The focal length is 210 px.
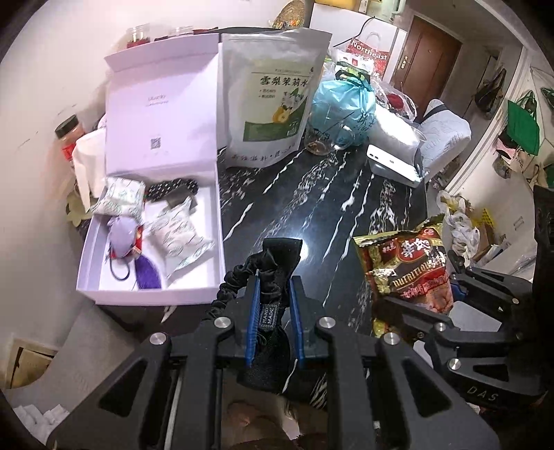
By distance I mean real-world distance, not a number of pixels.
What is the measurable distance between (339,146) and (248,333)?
0.55 m

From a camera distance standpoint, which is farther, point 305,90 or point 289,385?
point 305,90

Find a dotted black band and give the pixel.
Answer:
[169,187]

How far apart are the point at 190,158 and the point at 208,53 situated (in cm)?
24.7

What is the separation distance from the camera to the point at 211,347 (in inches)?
2.37

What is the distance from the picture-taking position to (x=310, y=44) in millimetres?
267

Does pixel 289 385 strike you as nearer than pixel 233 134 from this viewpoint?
Yes

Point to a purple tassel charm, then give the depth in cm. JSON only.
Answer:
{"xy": [124, 235], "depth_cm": 28.8}

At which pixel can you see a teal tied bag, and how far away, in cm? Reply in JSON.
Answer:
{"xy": [343, 104], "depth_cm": 48.2}

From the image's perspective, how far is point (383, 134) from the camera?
55.3 centimetres

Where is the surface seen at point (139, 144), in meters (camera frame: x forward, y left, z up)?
(0.339, 0.267, 0.157)

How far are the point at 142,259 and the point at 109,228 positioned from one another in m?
0.11

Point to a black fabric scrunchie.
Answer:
(273,263)

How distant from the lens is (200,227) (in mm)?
369

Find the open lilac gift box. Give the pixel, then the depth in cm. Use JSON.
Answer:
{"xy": [152, 294], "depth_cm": 25.4}

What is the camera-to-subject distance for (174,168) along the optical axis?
372 mm

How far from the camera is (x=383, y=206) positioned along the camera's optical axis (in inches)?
18.00

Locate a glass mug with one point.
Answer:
(322, 138)

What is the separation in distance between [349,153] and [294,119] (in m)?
0.23

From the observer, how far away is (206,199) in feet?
1.33

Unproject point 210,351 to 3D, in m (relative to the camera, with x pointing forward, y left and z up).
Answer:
(0.058, 0.021, -0.041)

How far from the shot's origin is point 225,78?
1.001 ft
